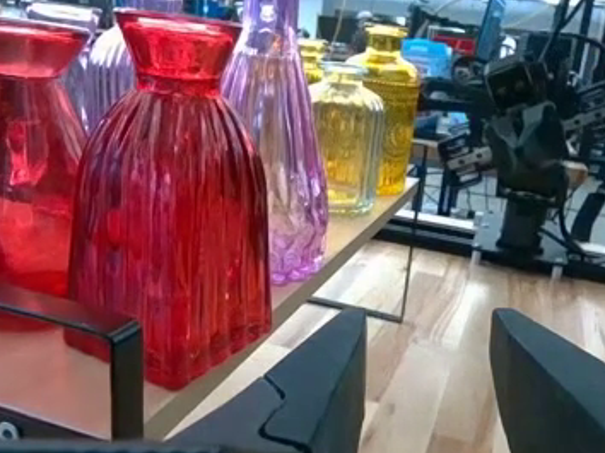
What left-right shift would put the TCP in line with the yellow vase at (392, 79) in meters? Number only. Positive means right. -0.007
How big is the sideways gap from the hand to the red vase at (168, 238), and which way in meters? Number only. Use signs: + is right. -0.076
In the approach direction, what's the distance between the fingertips and the red vase at (168, 238) in meters? Number only. 0.061
